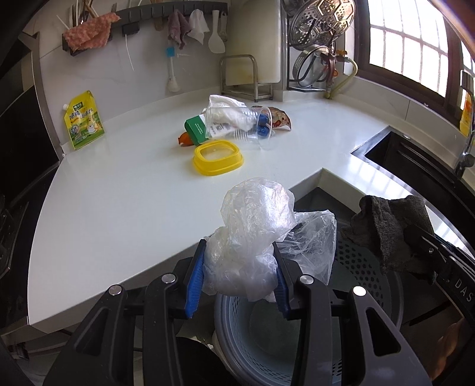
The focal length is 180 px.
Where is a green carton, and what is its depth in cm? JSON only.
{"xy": [195, 129], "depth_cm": 28.3}
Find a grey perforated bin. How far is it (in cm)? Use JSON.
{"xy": [356, 267], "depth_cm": 26.0}
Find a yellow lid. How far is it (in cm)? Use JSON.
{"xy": [218, 157], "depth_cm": 26.4}
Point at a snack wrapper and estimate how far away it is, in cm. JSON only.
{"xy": [280, 118], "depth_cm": 33.6}
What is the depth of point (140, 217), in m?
0.195
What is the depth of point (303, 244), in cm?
12.6
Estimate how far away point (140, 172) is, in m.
0.265
